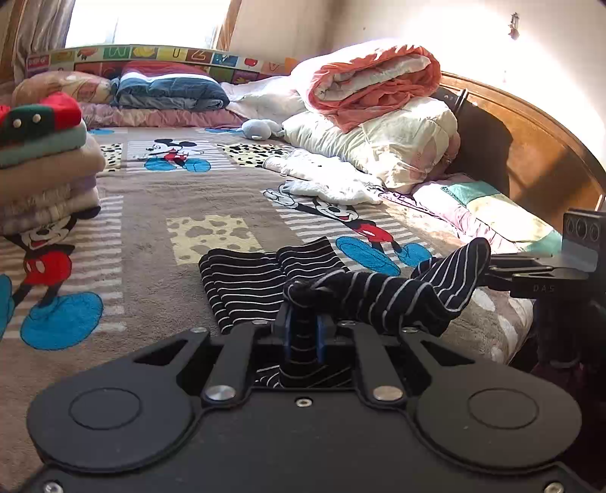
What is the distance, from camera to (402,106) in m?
0.908

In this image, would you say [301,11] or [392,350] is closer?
[392,350]

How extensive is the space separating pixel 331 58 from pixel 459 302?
1.059m

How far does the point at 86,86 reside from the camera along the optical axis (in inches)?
33.21

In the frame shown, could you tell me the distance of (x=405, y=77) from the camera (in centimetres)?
91.3

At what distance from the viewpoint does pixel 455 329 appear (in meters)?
0.371

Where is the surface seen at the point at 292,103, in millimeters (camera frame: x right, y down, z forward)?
(-55, -681, 1244)

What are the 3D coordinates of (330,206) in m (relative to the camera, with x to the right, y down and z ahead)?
(0.060, -0.089, 0.650)

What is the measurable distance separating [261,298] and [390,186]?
688 mm

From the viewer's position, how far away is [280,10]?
1.414 meters

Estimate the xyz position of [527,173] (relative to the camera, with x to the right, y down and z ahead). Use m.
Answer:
(0.839, -0.269, 0.795)

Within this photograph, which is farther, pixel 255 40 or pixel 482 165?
pixel 255 40

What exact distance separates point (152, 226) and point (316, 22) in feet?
6.537

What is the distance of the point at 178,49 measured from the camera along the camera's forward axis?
1.236 m

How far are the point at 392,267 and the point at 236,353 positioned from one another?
439 mm

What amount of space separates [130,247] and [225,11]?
172.9cm

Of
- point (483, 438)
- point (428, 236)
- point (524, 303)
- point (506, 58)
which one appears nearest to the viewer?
point (483, 438)

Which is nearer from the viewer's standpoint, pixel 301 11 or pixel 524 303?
pixel 524 303

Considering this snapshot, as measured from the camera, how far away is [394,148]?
2.799 feet

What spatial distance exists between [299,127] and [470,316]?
965 millimetres

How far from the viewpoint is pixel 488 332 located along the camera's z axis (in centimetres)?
38.3

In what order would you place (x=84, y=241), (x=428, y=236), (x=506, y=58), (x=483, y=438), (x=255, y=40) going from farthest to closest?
(x=255, y=40) > (x=506, y=58) > (x=428, y=236) > (x=84, y=241) > (x=483, y=438)

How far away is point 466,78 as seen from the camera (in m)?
0.988
